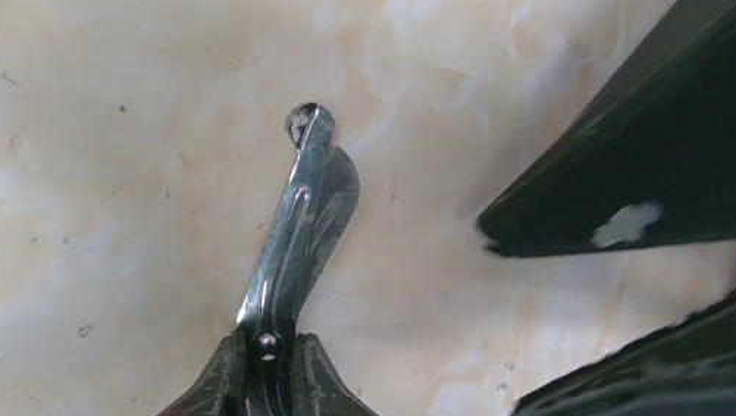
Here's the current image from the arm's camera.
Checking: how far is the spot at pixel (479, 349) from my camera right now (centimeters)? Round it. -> 19 cm
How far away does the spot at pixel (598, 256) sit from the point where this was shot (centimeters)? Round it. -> 21 cm
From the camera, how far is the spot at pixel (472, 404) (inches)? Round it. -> 8 in
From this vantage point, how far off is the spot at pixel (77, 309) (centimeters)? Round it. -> 12 cm
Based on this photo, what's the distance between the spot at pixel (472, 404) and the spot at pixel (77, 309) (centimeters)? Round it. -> 12 cm
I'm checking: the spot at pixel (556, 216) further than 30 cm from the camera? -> no
